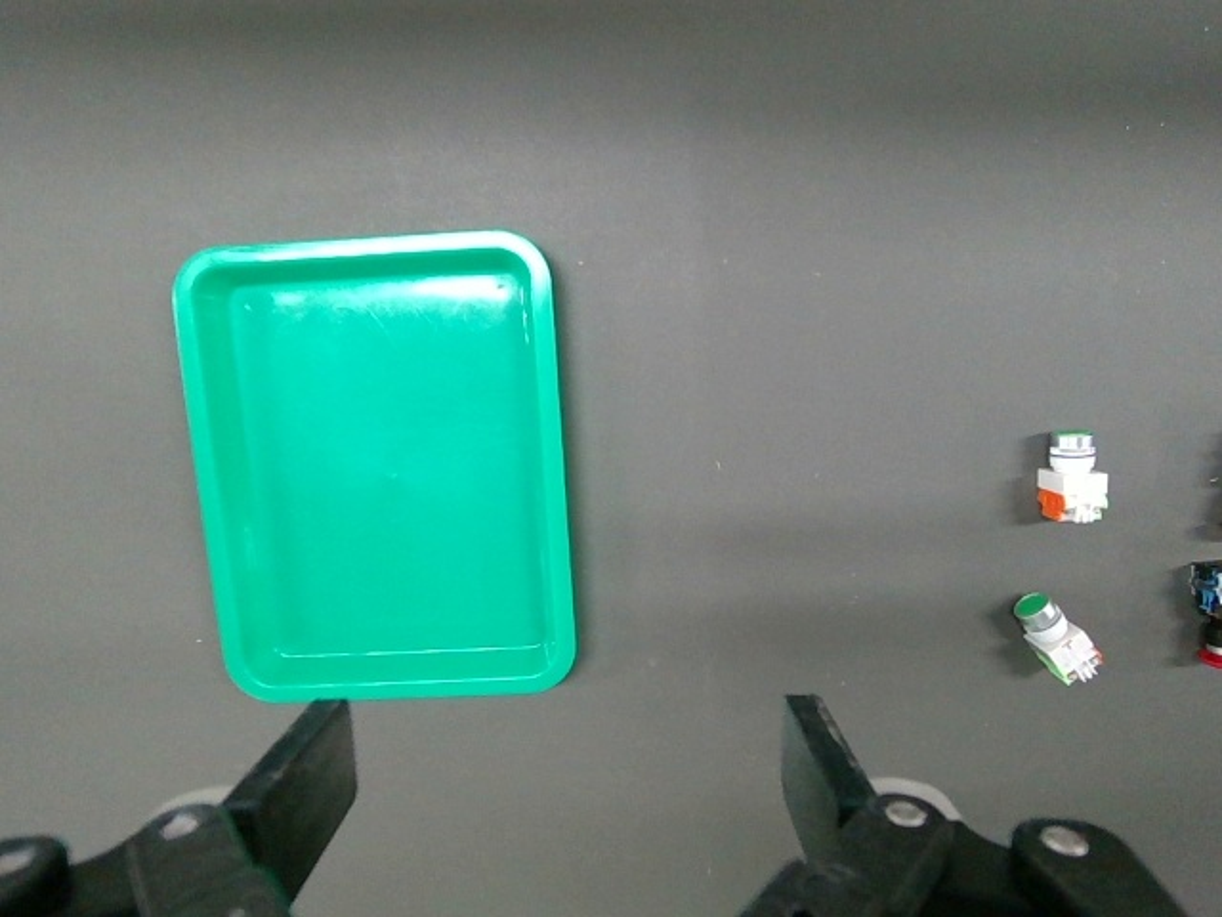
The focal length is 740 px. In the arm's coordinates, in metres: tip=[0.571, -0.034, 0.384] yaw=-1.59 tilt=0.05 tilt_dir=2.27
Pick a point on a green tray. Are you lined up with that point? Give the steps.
Green tray: pixel (371, 383)
Spot straight below the gripper: (622, 487)
Error right in the image ≈ -0.183 m
Error up in the image ≈ 0.081 m
Image right, in the arm's axes = (cos(yaw), sin(yaw)) = (cos(-1.59), sin(-1.59)) = (-0.019, -1.000)
Image up, in the arm's axes = (-sin(yaw), cos(yaw)) = (1.000, -0.019)
Move = error right · image right + error up · image up = -0.183 · (-0.019, -1.000) + 0.081 · (1.000, -0.019) = (0.084, 0.181) m
New position = tip + move = (0.571, -0.034) + (0.084, 0.181) = (0.655, 0.147) m
Length of the move = √(0.084² + 0.181²) = 0.200 m
Lined up (within 0.02 m)? 0.200 ≥ 0.02, so no
